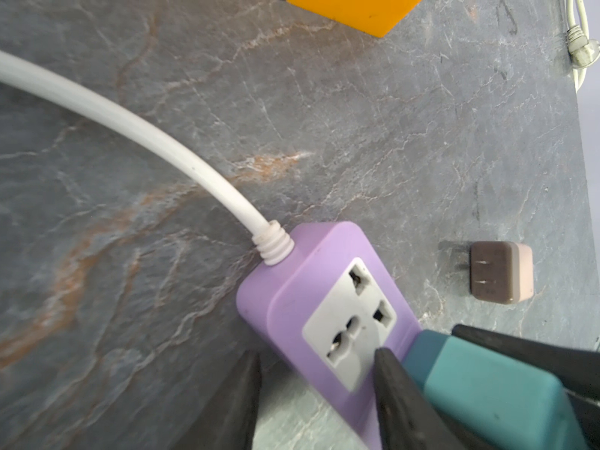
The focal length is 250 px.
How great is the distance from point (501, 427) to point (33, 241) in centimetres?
14.2

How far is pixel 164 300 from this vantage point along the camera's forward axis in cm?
9.1

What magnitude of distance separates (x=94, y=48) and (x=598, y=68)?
614 mm

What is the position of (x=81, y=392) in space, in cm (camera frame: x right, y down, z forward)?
(-6.5, 4.7, 8.0)

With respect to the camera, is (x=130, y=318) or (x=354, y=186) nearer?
(x=130, y=318)

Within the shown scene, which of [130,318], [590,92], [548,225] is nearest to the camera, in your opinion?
[130,318]

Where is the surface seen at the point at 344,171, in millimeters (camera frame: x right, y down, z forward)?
(24, -27, 132)

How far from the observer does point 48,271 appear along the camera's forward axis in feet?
0.255

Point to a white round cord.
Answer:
(103, 113)

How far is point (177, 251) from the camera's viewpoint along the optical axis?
0.094m

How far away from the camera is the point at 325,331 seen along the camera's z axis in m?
0.086

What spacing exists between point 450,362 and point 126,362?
11.1 cm

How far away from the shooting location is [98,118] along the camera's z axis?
0.079m

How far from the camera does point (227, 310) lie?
0.101 metres

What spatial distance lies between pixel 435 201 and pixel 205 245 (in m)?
0.151

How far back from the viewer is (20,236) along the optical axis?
75mm

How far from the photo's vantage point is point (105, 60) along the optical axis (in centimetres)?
8.6
